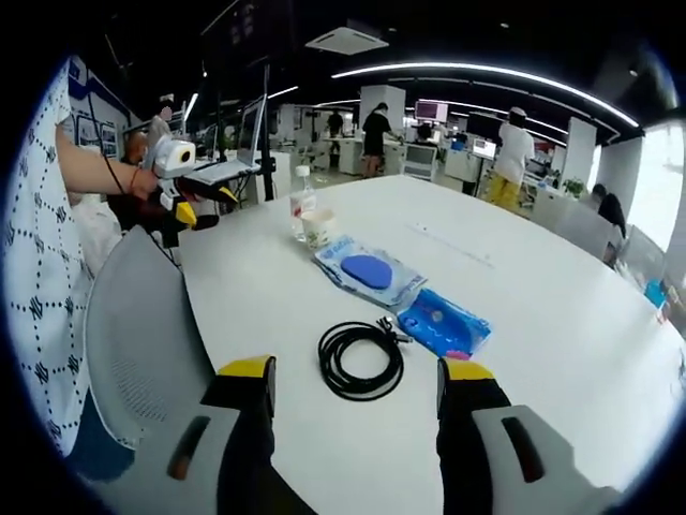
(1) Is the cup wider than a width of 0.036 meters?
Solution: Yes.
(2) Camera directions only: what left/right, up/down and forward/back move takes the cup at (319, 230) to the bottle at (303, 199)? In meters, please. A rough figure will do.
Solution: Left: 0.04 meters, up: 0.07 meters, forward: 0.02 meters.
